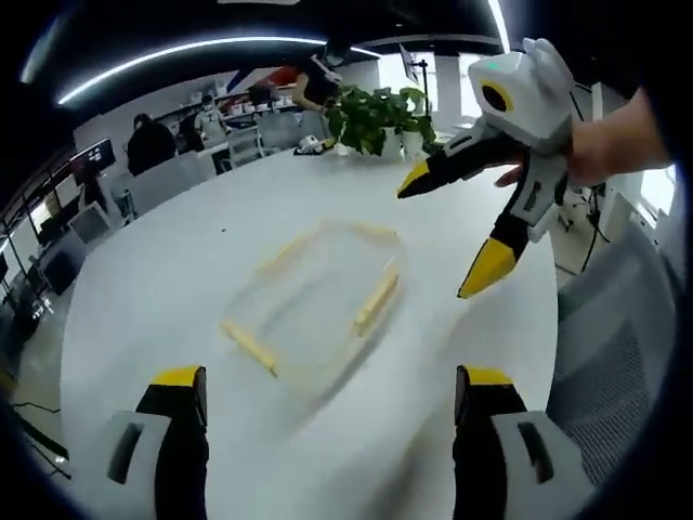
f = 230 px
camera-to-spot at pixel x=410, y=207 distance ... 44.3 centimeters
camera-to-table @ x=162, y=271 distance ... 34.9 centimeters
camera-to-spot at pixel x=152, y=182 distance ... 91.4 centimeters
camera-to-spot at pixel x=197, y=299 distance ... 28.3 centimeters
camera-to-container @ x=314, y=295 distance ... 27.7 centimeters
